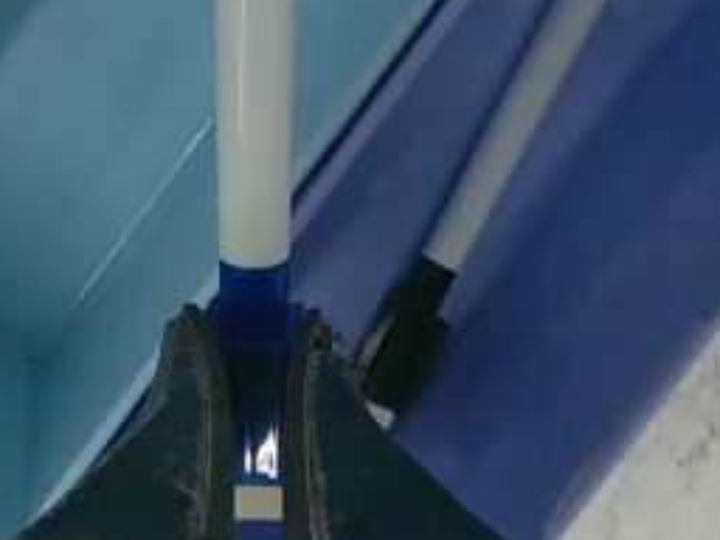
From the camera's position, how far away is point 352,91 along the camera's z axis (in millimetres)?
163

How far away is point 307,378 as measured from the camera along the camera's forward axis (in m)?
0.121

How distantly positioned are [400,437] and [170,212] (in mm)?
70

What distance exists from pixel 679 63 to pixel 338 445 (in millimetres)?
169

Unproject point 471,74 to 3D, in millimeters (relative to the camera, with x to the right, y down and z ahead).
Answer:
(24, -43, 240)

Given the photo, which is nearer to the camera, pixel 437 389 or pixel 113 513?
pixel 113 513

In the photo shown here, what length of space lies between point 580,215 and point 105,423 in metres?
0.116

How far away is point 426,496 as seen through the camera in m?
0.091

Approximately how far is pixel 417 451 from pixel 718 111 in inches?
3.62

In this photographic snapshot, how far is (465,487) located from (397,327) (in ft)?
0.132

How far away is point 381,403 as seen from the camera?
242 mm

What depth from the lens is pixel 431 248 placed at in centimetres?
24.3

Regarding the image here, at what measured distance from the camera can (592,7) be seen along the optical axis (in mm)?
235

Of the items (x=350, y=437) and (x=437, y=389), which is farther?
(x=437, y=389)

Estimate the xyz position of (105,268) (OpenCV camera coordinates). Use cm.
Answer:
(-5.4, 0.0, 23.0)

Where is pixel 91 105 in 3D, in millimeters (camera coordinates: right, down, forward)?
(-55, -34, 221)

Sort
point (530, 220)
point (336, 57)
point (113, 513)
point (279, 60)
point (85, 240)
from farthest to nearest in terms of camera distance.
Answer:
1. point (530, 220)
2. point (85, 240)
3. point (336, 57)
4. point (279, 60)
5. point (113, 513)

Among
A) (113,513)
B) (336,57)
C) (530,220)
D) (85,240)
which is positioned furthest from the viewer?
(530,220)

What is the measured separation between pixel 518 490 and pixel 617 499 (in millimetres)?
88

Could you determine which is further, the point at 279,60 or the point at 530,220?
the point at 530,220

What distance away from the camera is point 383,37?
164 millimetres

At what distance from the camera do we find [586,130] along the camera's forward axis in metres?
0.249

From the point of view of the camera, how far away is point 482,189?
0.243 meters
